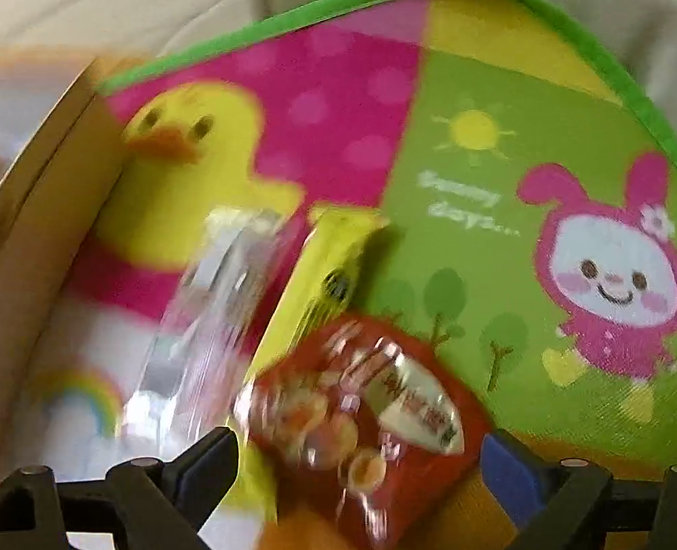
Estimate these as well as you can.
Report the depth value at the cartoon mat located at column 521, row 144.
22.5 centimeters
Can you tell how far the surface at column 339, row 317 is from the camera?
18.1 centimeters
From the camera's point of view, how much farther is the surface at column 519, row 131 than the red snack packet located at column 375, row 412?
6.9 centimeters
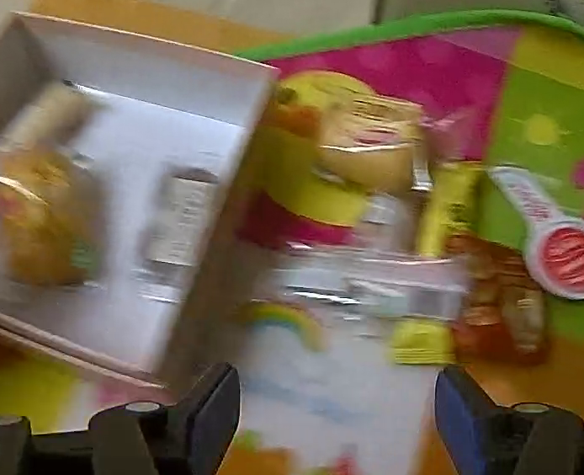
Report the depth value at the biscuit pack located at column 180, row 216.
36.0 centimeters
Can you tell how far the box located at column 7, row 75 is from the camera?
38.1 centimeters
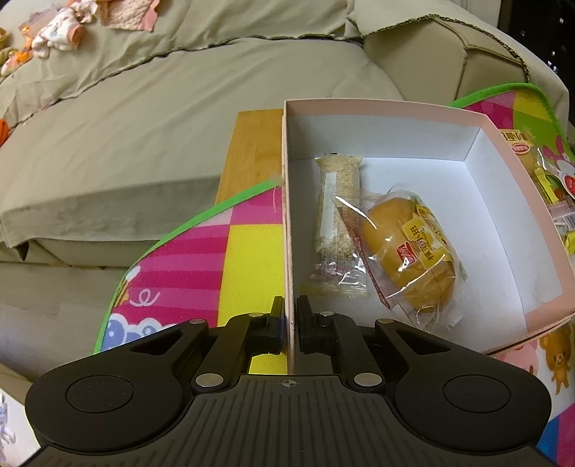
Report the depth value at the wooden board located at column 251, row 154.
27.0 centimeters
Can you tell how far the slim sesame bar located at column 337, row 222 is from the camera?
19.7 centimeters
